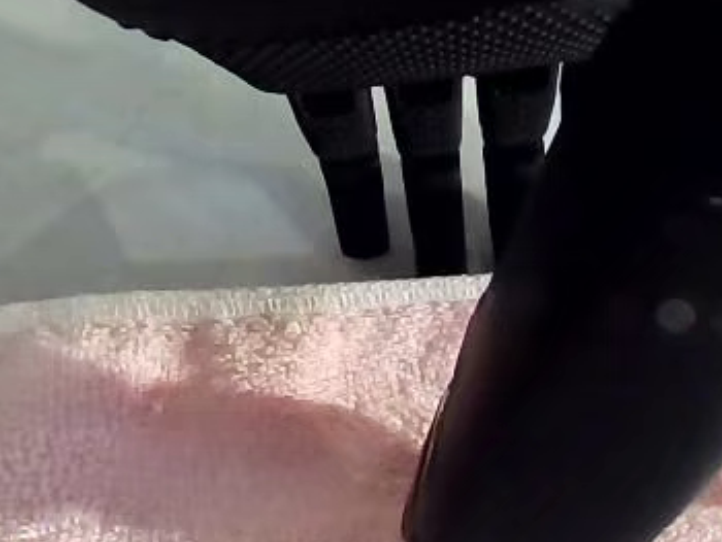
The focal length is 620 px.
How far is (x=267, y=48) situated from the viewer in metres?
0.072

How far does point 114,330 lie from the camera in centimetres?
13.5

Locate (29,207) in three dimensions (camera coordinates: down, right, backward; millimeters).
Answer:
(-18, -94, -203)

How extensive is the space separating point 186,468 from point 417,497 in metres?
0.056

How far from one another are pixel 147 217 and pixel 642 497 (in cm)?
17.2

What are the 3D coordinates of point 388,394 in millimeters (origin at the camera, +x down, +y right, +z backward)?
(25, 6, -125)

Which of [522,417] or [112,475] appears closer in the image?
[522,417]

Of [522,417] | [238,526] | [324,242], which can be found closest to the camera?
[522,417]

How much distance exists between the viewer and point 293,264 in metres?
0.196

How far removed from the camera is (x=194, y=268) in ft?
0.652

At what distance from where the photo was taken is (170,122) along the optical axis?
7.99 inches

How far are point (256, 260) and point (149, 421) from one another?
7.8 centimetres

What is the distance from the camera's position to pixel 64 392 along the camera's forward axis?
13.2 centimetres

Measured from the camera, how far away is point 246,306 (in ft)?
0.444

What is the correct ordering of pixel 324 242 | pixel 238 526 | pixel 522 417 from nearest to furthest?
pixel 522 417 < pixel 238 526 < pixel 324 242

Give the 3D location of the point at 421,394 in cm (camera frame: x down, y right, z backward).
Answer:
(2.5, 1.2, -12.4)

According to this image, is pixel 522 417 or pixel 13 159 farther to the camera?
pixel 13 159

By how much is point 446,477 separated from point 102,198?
0.160 m

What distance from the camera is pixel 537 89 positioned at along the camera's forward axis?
4.51 inches

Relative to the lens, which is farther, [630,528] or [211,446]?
[211,446]

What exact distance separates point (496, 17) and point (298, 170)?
0.467 feet

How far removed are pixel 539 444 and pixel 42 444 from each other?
4.13 inches

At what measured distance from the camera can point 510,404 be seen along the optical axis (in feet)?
0.204
